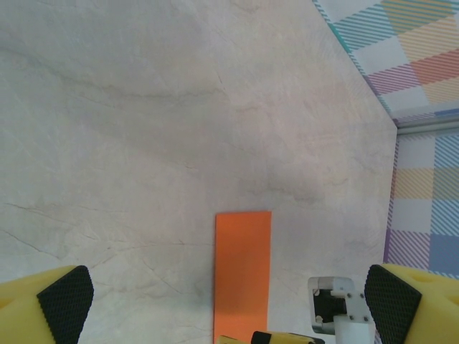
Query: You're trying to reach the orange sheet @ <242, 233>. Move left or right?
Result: right
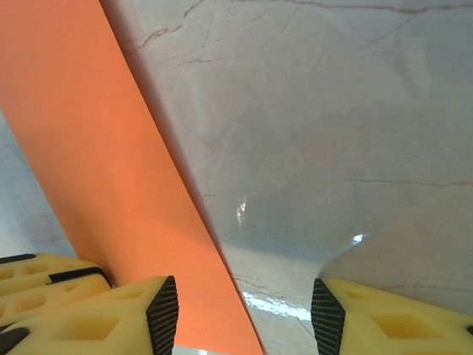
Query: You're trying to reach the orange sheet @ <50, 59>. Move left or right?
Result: left
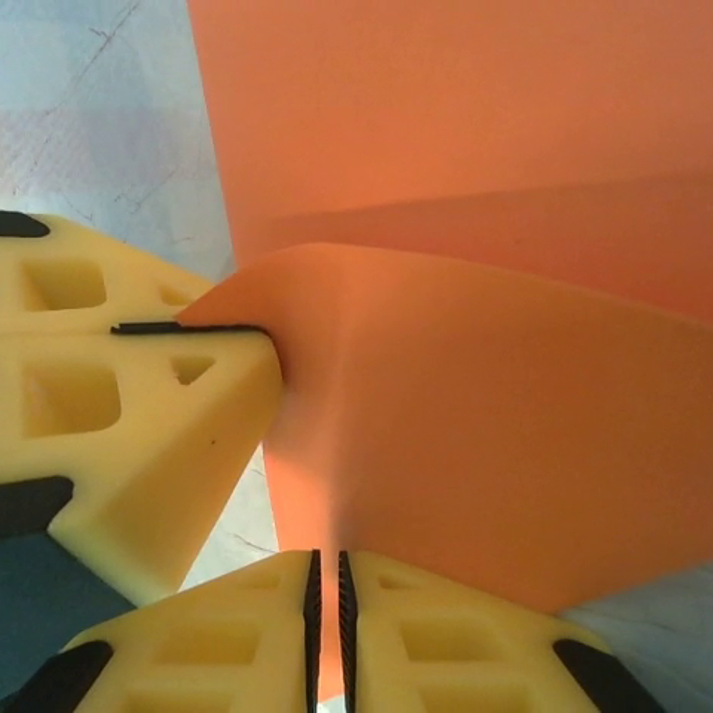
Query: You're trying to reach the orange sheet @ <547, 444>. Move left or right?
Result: right
